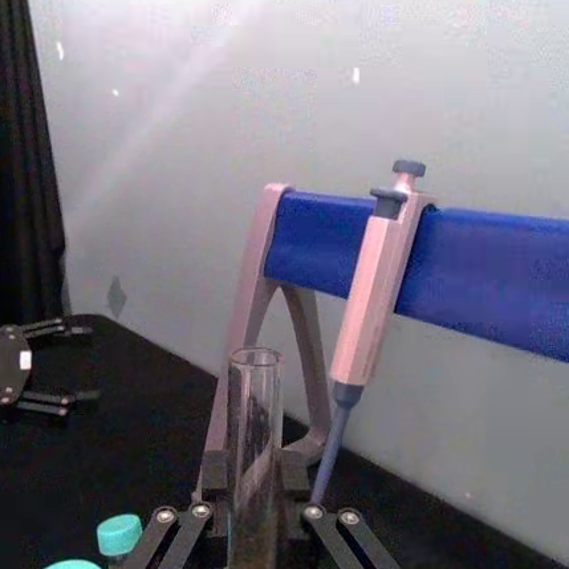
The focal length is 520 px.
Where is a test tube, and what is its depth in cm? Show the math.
Position in the image: (253, 403)
Endpoints: (228, 459), (279, 459)
Size in the image = 279 - 228 = 51 px
Physical size ≈ 1.4 cm
Distance from the camera = focal length × physical size / size in the image = 520 × 1.4 / 51 = 14.3 cm
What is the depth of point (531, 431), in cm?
39.7
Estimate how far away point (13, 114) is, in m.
0.93
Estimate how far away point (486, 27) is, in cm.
36.6
